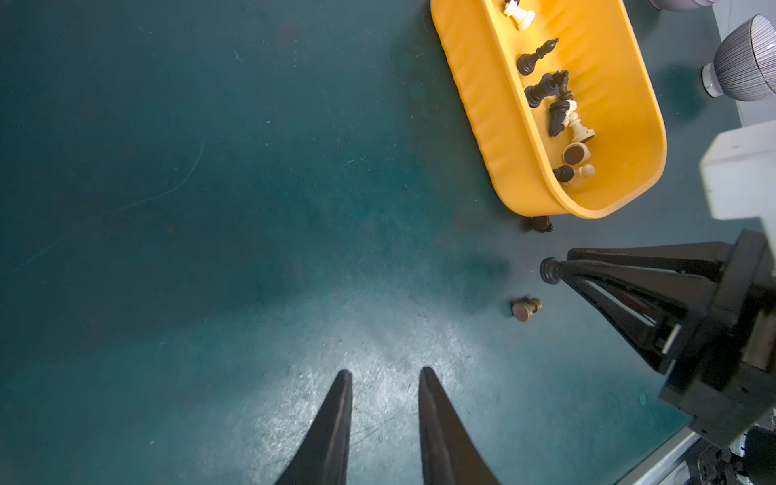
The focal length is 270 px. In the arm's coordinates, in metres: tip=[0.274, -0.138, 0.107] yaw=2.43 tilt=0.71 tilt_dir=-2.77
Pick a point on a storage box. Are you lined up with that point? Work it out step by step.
Storage box: pixel (474, 84)
Where the gripper would land if it went straight down: (332, 336)
Error right in the image ≈ 0.106 m
Error up in the image ≈ 0.182 m
Image right, in the arm's axes = (cos(yaw), sin(yaw)) = (cos(2.43), sin(2.43)) = (-0.757, 0.653)
Image up, in the arm's axes = (-sin(yaw), cos(yaw)) = (-0.653, -0.757)
Move = error right * image right + error up * image up = 0.106 * (-0.757, 0.653) + 0.182 * (-0.653, -0.757) = (-0.199, -0.069) m
New position = tip + move = (0.274, -0.138) + (-0.199, -0.069) = (0.075, -0.207) m
Length of the move = sqrt((-0.199)^2 + (-0.069)^2) = 0.211 m
Lined up (within 0.02 m)? 0.211 >= 0.02, so no
